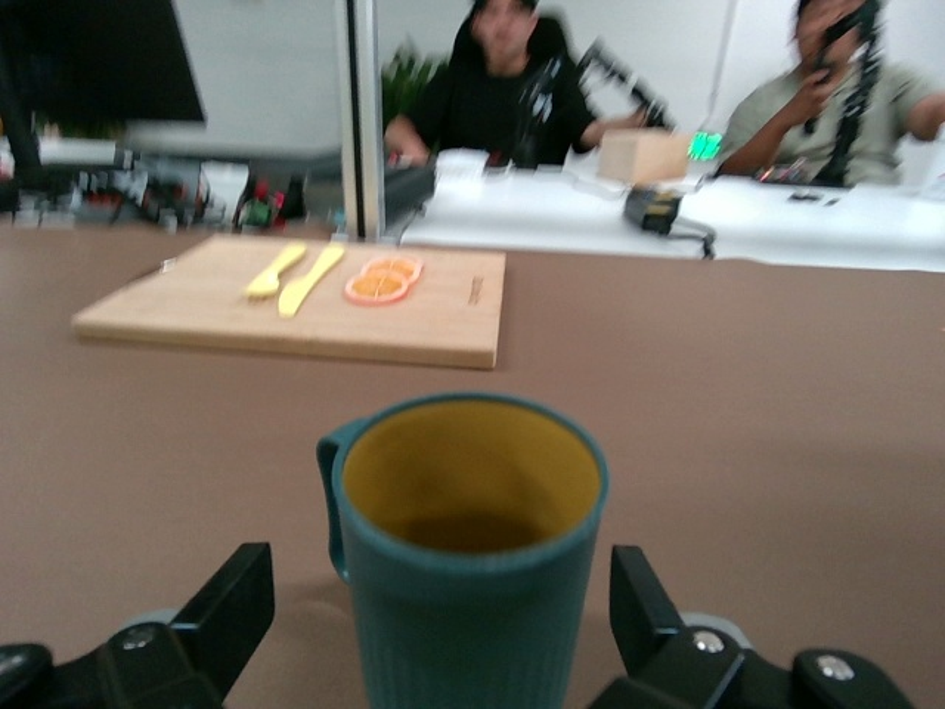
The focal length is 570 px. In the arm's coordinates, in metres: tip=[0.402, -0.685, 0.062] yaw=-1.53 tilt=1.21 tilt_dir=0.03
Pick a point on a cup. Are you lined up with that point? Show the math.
Cup: pixel (464, 498)
Spot straight below the gripper: below the image
Offset right in the image: about 0.007 m
Offset up in the image: about 0.045 m
Image right, in the arm's axes = (cos(yaw), sin(yaw)) = (cos(-1.53), sin(-1.53)) = (0.041, -0.999)
Image up, in the arm's axes = (-sin(yaw), cos(yaw)) = (0.999, 0.041)
Move = offset right * image right + offset up * image up = 0.007 * (0.041, -0.999) + 0.045 * (0.999, 0.041) = (0.045, -0.005) m
Goal = tip + move = (0.402, -0.685) + (0.045, -0.005) = (0.447, -0.690) m
Distance to move = sqrt(0.045^2 + (-0.005)^2) = 0.045 m
Lined up (within 0.02 m)? 0.045 >= 0.02, so no
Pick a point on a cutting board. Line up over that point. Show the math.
Cutting board: pixel (192, 306)
Spot straight below the gripper: below the image
Offset right in the image: about -0.220 m
Offset up in the image: about 0.318 m
Image right, in the arm's axes = (cos(yaw), sin(yaw)) = (cos(-1.53), sin(-1.53)) = (0.041, -0.999)
Image up, in the arm's axes = (-sin(yaw), cos(yaw)) = (0.999, 0.041)
Move = offset right * image right + offset up * image up = -0.220 * (0.041, -0.999) + 0.318 * (0.999, 0.041) = (0.309, 0.233) m
Goal = tip + move = (0.402, -0.685) + (0.309, 0.233) = (0.711, -0.452) m
Distance to move = sqrt(0.309^2 + 0.233^2) = 0.387 m
Lined up before moving (within 0.02 m)? 0.387 >= 0.02, so no
